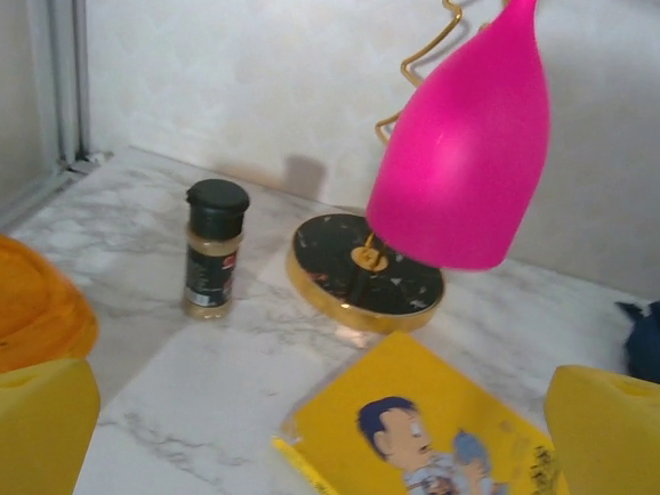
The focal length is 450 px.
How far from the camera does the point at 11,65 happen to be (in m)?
0.394

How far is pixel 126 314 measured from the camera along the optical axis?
32.4 cm

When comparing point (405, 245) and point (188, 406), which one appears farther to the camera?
point (188, 406)

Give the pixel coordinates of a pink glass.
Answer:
(467,147)

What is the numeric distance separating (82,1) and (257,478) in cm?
46.2

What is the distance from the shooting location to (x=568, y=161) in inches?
18.60

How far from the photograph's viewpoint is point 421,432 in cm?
29.5

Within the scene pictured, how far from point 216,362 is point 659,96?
0.461m

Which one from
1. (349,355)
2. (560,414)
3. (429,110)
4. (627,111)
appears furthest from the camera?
(627,111)

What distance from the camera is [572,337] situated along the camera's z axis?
17.77 inches

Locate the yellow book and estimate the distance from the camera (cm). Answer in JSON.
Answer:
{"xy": [456, 444], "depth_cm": 29.4}

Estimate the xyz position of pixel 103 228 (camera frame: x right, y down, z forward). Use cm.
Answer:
(-20.3, -1.7, 39.2)

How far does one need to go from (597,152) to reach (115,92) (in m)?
0.519

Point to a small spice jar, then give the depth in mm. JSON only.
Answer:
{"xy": [214, 249], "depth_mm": 299}

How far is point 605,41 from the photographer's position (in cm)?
40.2

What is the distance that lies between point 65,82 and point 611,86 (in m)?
0.544

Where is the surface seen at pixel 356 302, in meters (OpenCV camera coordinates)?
(0.022, 0.046, 0.376)

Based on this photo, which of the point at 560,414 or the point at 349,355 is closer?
the point at 560,414

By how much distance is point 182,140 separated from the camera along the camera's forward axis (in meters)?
0.512

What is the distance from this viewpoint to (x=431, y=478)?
0.892ft
